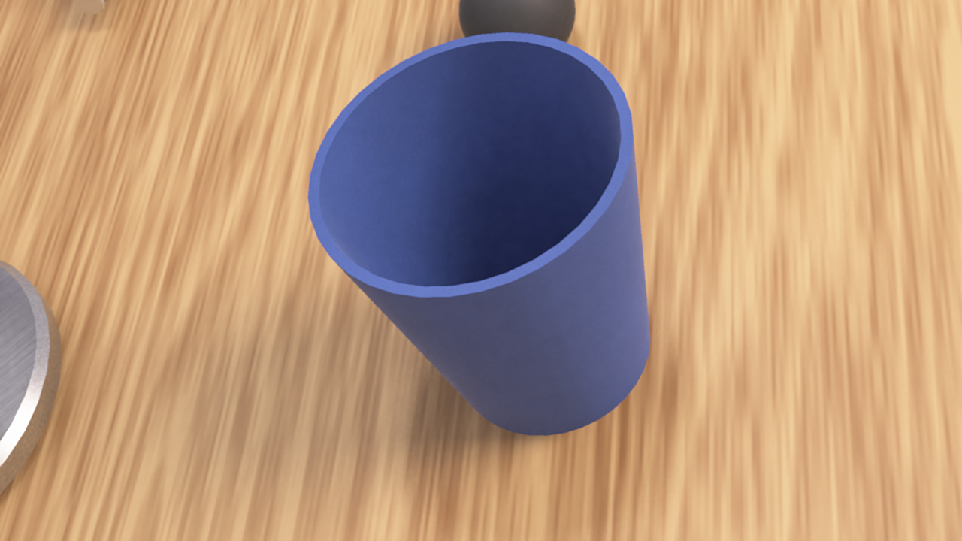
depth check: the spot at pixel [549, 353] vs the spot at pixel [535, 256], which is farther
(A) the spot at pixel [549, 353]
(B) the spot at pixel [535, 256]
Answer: B
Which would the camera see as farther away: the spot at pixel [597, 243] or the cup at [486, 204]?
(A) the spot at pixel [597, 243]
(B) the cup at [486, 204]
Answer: B
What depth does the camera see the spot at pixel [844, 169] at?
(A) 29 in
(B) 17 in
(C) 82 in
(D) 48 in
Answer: B
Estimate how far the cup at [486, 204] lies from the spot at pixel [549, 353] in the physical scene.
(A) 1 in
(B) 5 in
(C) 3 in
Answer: C
